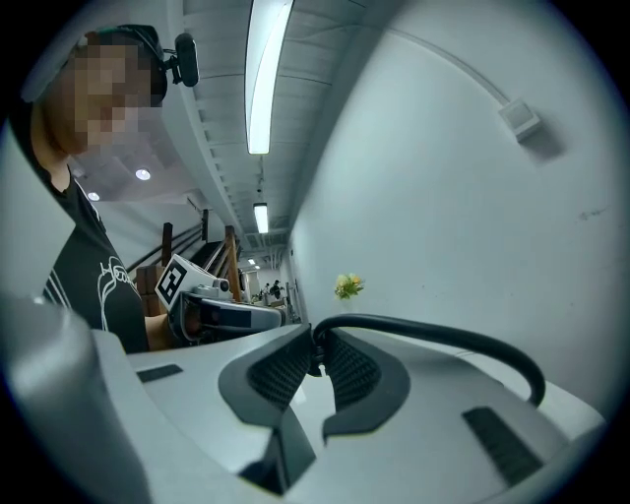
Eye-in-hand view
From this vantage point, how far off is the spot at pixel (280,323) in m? Maybe 0.141m.
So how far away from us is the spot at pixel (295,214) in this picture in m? It's roughly 2.688m from the lens.
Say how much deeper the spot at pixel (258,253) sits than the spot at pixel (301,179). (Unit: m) By about 1.933m.
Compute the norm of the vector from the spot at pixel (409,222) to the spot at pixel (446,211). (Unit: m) About 0.165m.
